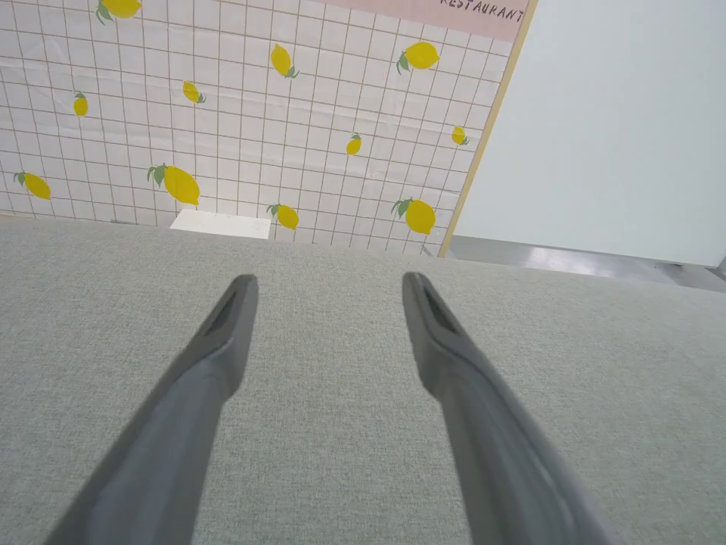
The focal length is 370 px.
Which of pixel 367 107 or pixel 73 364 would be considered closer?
pixel 73 364

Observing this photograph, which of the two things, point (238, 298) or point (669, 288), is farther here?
point (669, 288)

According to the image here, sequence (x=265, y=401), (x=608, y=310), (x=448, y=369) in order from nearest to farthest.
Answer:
(x=448, y=369)
(x=265, y=401)
(x=608, y=310)

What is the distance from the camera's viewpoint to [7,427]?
170mm

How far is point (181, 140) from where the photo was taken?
76.7 cm

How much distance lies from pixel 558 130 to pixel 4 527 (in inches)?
49.94

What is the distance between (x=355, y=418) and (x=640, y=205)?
1389mm

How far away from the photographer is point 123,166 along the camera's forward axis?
778 millimetres

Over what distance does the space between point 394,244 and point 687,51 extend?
3.003 feet

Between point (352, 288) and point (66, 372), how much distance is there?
0.227 meters

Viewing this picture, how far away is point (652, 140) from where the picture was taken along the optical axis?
1.131 m

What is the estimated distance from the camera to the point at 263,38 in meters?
0.688

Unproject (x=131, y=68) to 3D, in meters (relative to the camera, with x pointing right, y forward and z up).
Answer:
(-0.468, 0.672, 0.416)

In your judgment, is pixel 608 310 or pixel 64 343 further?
pixel 608 310

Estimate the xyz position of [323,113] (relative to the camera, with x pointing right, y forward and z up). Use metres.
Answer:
(-0.087, 0.787, 0.349)

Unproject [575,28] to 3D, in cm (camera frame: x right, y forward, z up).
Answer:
(51.7, 92.6, 59.7)

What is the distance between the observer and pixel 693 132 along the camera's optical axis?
1.138m

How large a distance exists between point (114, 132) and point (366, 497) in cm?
88.1

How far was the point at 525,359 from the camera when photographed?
12.32 inches

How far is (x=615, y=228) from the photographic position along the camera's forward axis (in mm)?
1294

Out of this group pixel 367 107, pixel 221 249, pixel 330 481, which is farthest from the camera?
pixel 367 107

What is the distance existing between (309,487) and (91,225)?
0.353m

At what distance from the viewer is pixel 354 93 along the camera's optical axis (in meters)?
0.776
